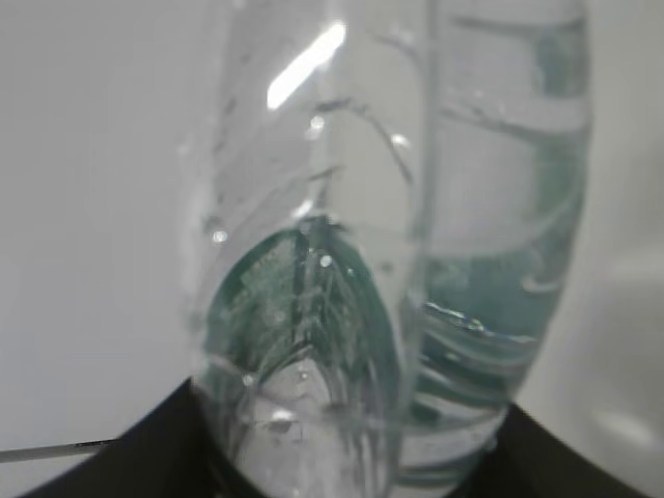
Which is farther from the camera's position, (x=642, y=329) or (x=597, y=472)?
(x=642, y=329)

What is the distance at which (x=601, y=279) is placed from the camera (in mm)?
205

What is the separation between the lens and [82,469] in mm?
70

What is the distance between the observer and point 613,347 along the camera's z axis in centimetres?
19.7

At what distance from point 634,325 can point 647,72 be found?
91 millimetres

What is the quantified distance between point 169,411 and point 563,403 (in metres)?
0.194

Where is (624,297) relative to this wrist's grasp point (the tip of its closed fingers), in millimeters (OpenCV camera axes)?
(106, -9, 72)

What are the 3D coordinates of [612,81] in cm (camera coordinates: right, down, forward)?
(11.0, -6.1, 20.3)

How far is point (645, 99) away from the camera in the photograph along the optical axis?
185mm

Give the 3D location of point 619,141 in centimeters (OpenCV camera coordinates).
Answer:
(10.9, -3.6, 19.7)

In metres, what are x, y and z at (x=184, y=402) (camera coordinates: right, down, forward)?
(-0.026, 0.029, 0.088)

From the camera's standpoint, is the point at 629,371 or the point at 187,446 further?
the point at 629,371

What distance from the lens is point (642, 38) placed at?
0.616 ft

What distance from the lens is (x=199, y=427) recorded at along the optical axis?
83 millimetres

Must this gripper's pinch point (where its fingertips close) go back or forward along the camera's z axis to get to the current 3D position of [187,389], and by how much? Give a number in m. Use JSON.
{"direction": "back", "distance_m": 0.027}

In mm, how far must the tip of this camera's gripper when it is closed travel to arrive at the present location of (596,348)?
135

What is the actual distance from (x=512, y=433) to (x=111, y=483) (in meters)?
0.059

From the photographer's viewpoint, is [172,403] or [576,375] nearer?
[172,403]

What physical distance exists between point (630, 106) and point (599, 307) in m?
0.079

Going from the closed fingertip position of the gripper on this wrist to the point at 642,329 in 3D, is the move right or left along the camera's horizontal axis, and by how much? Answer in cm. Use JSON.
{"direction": "right", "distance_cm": 10.7}

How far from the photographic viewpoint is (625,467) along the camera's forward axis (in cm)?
18.9

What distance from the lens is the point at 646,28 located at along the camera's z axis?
186 millimetres

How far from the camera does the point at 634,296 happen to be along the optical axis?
0.613 feet

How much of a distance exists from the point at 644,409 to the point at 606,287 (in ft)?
0.150
